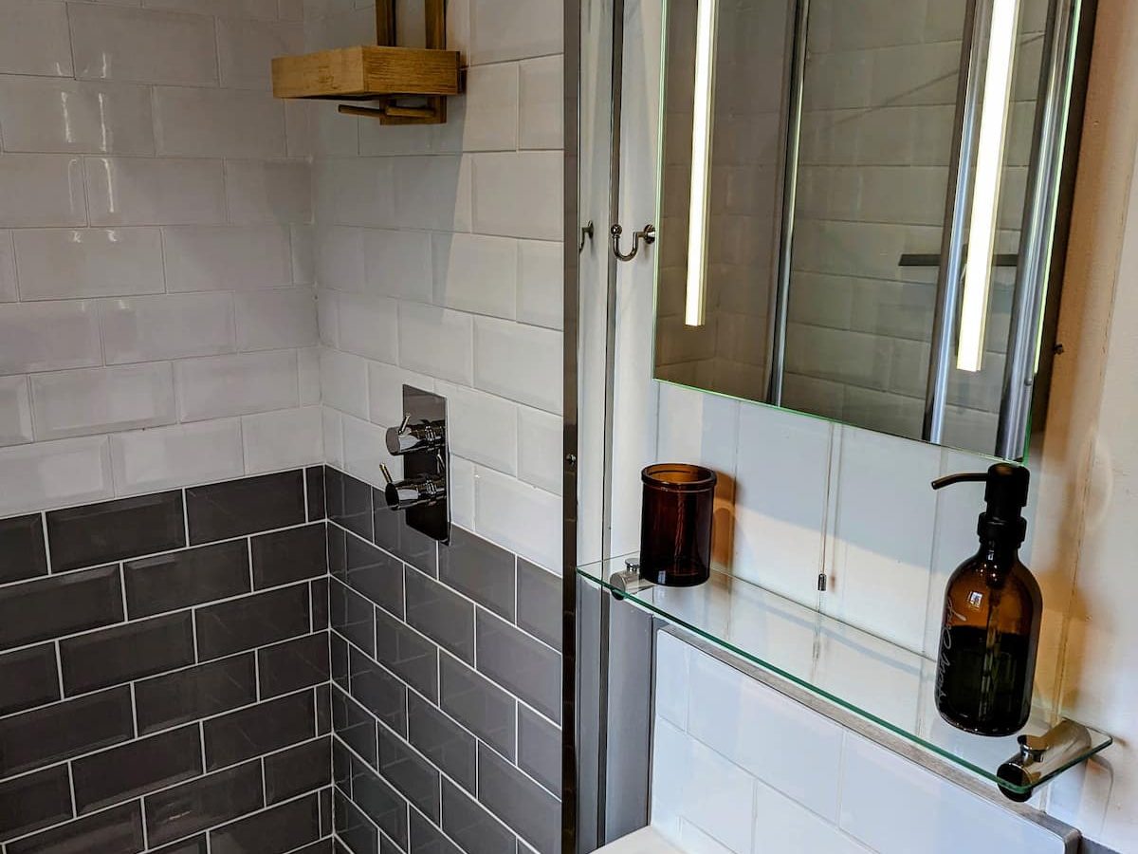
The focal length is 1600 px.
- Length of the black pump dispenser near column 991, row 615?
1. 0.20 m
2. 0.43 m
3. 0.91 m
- 1.
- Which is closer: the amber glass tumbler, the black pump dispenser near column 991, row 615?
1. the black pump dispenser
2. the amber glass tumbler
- 1.
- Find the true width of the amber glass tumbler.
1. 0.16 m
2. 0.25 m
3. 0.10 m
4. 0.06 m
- 4.
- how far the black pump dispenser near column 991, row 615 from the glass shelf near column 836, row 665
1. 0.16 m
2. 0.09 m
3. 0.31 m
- 1.
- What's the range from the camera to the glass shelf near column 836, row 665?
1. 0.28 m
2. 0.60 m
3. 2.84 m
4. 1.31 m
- 4.
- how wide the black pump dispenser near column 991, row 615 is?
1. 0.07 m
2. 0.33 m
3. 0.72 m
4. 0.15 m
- 1.
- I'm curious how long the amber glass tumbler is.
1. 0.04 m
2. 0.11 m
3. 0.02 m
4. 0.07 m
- 2.
